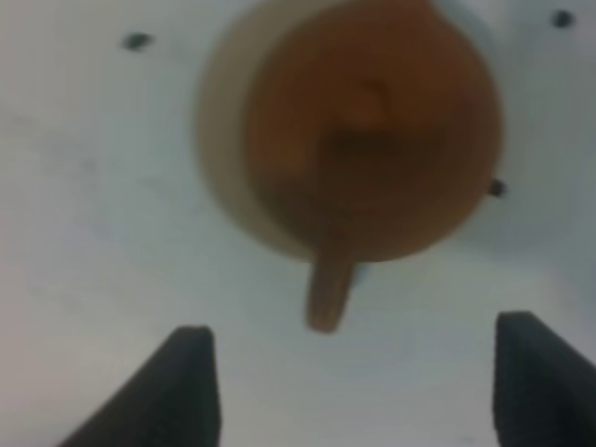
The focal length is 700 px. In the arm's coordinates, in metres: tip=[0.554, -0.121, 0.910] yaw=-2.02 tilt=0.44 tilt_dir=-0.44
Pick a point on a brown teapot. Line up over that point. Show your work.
Brown teapot: pixel (372, 137)
Going straight down, the gripper lands at: (321, 285)
Gap right in the image ~ 0.015 m
Gap up in the image ~ 0.045 m
Image right, in the arm's axes = (cos(yaw), sin(yaw)) = (cos(-2.02), sin(-2.02)) = (-0.434, -0.901)
Image up, in the arm's axes = (-sin(yaw), cos(yaw)) = (0.901, -0.434)
Move = gap right * image right + gap up * image up = 0.015 * (-0.434, -0.901) + 0.045 * (0.901, -0.434) = (0.034, -0.033) m
Target = tip + move = (0.554, -0.121) + (0.034, -0.033) = (0.588, -0.154) m
Length of the move = sqrt(0.034**2 + (-0.033)**2) = 0.047 m
Lined up already (within 0.02 m)? 0.047 >= 0.02, so no
